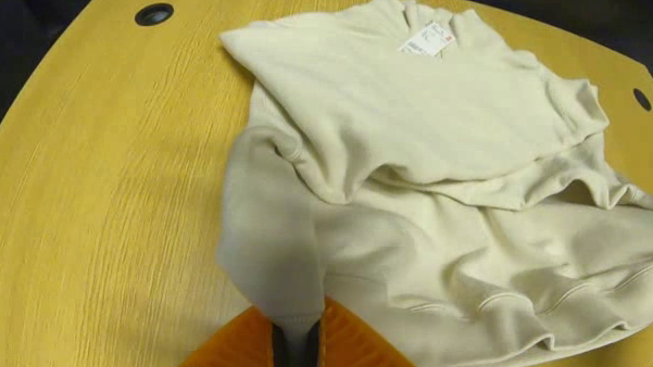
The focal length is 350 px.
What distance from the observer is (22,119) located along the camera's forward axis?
0.764 ft

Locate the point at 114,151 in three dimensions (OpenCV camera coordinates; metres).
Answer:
(-0.165, -0.026, 0.235)

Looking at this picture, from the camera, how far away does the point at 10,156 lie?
21.4 cm

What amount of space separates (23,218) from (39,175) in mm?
45

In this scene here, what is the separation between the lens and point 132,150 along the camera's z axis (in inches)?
9.34

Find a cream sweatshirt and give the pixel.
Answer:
[432, 185]

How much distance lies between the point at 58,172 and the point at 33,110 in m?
0.099

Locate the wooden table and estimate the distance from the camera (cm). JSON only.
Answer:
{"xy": [93, 194], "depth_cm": 21.5}

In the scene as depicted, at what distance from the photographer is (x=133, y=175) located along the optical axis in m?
0.227

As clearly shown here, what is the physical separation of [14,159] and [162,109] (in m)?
0.154

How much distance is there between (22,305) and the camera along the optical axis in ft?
0.546

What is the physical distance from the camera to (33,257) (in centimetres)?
18.3

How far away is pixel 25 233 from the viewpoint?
18.9 cm

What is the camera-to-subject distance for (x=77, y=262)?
191 millimetres

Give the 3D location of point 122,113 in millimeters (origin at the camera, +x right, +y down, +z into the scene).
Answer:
(-171, -65, 250)
